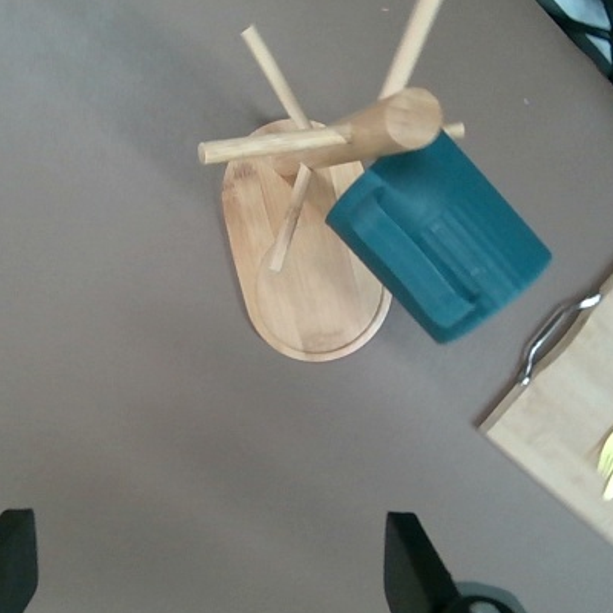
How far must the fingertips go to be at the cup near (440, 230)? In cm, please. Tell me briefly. It's 19.2 centimetres.
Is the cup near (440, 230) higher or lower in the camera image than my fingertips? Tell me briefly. In the camera image, the cup near (440, 230) appears higher than the fingertips.
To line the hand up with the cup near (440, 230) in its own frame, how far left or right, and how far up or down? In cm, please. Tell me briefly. The gripper should go 10.4 centimetres right and 9.5 centimetres up.
